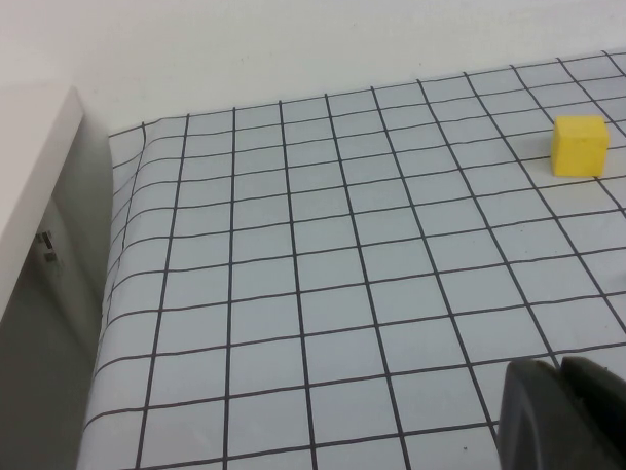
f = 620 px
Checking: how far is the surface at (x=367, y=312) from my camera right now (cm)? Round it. 45 cm
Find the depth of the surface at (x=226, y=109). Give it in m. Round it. 0.73 m
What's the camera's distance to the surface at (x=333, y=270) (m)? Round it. 0.49 m
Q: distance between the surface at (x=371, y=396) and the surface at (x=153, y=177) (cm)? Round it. 35 cm
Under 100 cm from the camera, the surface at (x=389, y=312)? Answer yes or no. Yes
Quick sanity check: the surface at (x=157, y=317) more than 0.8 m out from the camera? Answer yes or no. No
